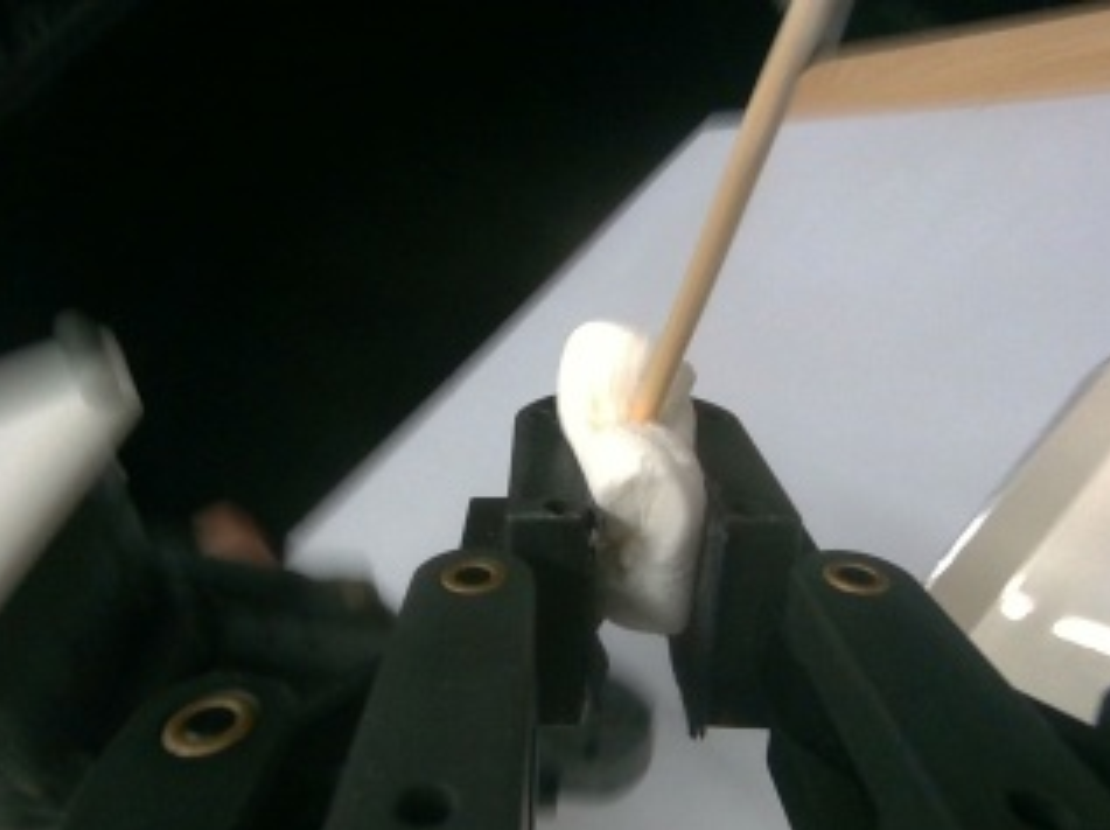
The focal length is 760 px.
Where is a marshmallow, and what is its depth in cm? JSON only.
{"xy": [635, 457], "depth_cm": 9.1}
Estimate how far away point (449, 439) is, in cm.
44.3
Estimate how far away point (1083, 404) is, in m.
0.202
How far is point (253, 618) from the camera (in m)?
0.162
